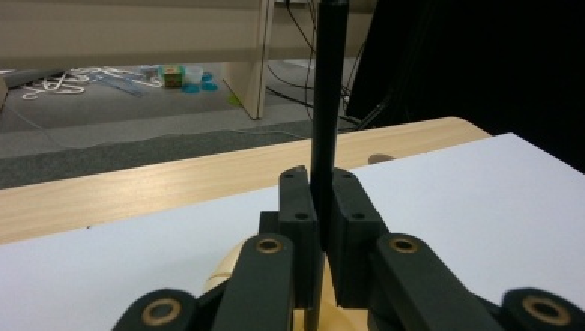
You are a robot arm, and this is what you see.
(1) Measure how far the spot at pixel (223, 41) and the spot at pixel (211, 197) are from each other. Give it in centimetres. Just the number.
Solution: 124
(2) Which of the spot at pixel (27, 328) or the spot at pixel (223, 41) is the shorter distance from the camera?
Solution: spot at pixel (27, 328)
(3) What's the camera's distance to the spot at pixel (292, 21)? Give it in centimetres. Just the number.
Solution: 150
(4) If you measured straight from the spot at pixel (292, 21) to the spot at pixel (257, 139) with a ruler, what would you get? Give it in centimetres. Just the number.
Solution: 56
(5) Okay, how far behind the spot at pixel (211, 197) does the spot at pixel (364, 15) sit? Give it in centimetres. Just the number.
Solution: 124
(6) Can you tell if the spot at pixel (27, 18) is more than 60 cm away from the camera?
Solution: yes
